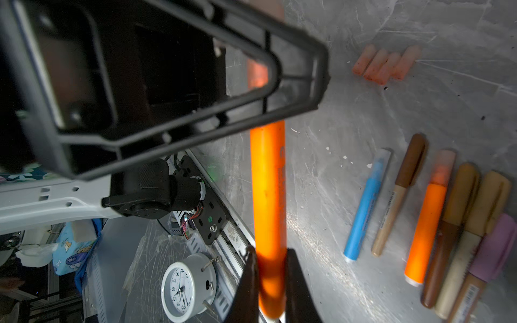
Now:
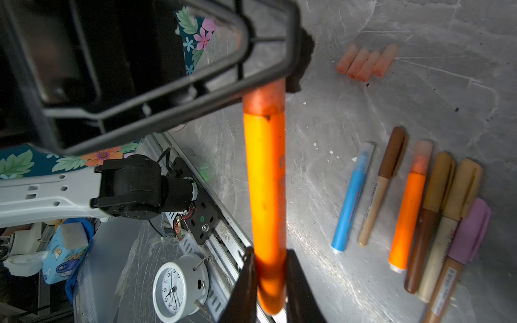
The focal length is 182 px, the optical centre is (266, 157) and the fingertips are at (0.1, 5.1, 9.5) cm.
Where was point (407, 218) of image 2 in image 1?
[425, 231]
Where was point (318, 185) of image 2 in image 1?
[330, 190]
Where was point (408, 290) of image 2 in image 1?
[425, 305]
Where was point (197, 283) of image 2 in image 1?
[205, 283]
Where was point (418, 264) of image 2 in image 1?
[437, 278]
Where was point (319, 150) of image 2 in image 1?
[332, 154]
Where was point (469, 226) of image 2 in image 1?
[493, 243]
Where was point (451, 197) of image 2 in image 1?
[475, 211]
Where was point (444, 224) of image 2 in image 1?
[466, 239]
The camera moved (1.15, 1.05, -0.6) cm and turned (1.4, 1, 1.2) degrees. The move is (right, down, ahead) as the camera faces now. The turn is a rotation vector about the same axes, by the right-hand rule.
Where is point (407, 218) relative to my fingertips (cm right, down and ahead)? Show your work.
In image 1: (425, 231)
Lens distortion: small
Without the rotation = (425, 231) rotated by (-1.4, -1, -1.2) degrees = (423, 232)
Parallax in x = 423 - 407 = 16 px
Pixels from centre = 423 - 266 = 157 px
Depth = (focal length * move right - pixels from centre * move ahead) / parallax = (182 * 1.15 - 157 * (-0.6)) / 16 = (209.3 - (-94.2)) / 16 = 303.5 / 16 = 19.0 cm
Right of the camera: about 14.7 cm
Down from the camera: about 6.0 cm
Offset = (right, down, depth) - fingertips = (14.7, 6.0, 19.0) - (0.1, 5.1, 9.5) = (14.6, 0.9, 9.5) cm
Between the fingers? no
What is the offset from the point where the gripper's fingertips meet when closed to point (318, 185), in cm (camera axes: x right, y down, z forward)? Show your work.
In image 1: (330, 190)
Lens distortion: small
Without the rotation = (330, 190) rotated by (-1.4, -1, -1.2) degrees = (327, 193)
Parallax in x = 327 - 318 = 9 px, too small to triangulate
Depth by eye: about 25.6 cm
Right of the camera: about 7.3 cm
Down from the camera: about 3.6 cm
Offset = (right, down, depth) - fingertips = (7.3, 3.6, 25.6) - (0.1, 5.1, 9.5) = (7.2, -1.5, 16.1) cm
Between the fingers? no
